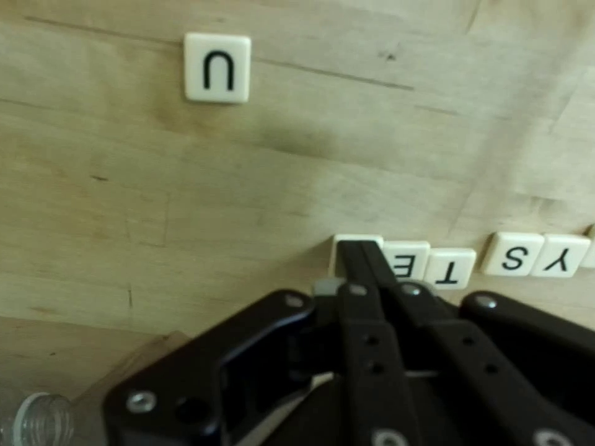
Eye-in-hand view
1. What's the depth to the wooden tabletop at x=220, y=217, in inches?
6.5 inches.
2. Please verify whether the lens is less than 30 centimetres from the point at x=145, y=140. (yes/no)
Yes
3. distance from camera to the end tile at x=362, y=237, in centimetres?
The depth is 17.4 centimetres.
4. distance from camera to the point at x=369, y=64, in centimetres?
Depth: 13.9 centimetres.
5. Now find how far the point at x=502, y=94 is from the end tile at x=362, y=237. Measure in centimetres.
approx 6.7 centimetres
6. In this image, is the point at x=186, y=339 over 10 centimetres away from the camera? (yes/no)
Yes
